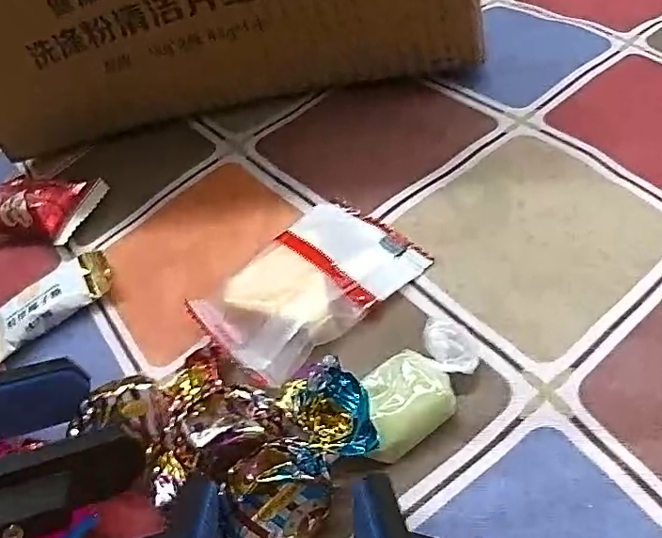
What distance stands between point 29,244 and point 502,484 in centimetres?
20.7

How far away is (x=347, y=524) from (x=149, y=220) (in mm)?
138

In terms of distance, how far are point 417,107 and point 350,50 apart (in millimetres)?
33

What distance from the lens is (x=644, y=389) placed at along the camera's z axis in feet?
0.41

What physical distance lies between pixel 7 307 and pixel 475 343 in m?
0.16

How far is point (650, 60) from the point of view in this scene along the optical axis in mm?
203

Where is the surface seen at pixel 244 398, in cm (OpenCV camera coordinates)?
(-2.0, 2.9, 12.9)

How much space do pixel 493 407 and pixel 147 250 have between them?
13.0 cm

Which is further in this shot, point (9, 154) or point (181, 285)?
point (9, 154)

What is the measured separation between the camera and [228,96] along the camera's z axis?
231mm

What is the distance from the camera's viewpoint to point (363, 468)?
129 millimetres

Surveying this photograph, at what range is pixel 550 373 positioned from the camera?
5.26 inches

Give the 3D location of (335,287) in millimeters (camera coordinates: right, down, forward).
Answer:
(1, 5, 157)

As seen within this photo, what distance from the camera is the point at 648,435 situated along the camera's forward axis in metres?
0.12

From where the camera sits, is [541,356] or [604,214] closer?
[541,356]

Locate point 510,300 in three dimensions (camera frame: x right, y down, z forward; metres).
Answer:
(0.048, 0.008, 0.150)

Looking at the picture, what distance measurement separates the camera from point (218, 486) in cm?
11.6

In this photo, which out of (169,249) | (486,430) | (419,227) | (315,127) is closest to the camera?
(486,430)

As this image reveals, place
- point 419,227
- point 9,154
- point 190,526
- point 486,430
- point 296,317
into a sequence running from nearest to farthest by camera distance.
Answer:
point 190,526 < point 486,430 < point 296,317 < point 419,227 < point 9,154

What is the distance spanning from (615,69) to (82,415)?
0.23m

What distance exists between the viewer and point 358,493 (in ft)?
0.35

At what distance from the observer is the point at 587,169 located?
173mm

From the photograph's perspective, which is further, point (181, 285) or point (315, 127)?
point (315, 127)
